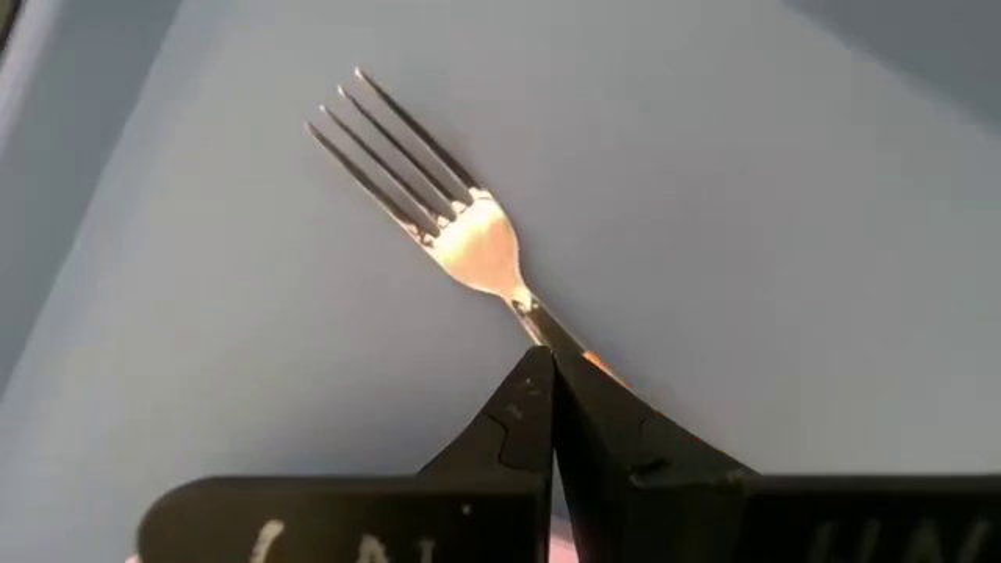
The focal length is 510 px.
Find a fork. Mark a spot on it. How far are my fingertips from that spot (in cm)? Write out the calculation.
Where the fingertips would meet: pixel (551, 375), depth ≈ 11.0 cm
Fork: pixel (457, 224), depth ≈ 13.7 cm
Forward = object depth - fingertip depth = 13.7 - 11.0 = 2.7 cm
Right of the fingertips ≈ -2.3 cm
Down from the fingertips ≈ -3.6 cm
Distance = sqrt(forward^2 + right^2 + down^2) = sqrt(2.7^2 + (-2.3)^2 + (-3.6)^2) = 5.1 cm
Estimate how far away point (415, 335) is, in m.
0.149
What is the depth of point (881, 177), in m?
0.125
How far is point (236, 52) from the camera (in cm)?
14.4
